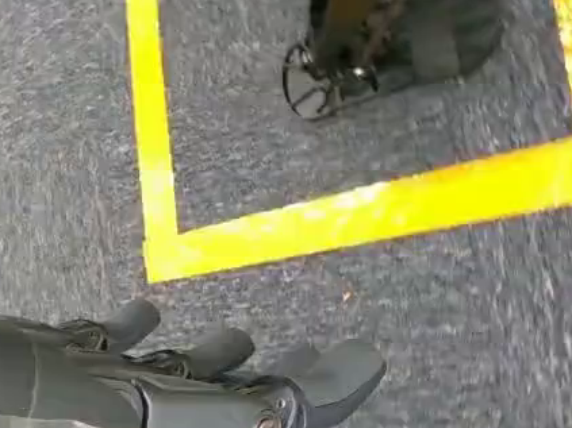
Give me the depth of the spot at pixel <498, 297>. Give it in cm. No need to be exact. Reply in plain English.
About 55 cm.
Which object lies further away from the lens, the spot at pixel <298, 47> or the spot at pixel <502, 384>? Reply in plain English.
The spot at pixel <298, 47>, I'd say.
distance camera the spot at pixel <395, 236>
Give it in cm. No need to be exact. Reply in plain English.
Roughly 59 cm from the viewpoint.
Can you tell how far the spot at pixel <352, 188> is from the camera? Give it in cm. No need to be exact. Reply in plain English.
Roughly 61 cm from the viewpoint.
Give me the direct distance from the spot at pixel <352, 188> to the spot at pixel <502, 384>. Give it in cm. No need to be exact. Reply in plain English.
The distance is about 23 cm.
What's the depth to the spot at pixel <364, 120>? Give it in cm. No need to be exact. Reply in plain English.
Around 62 cm.
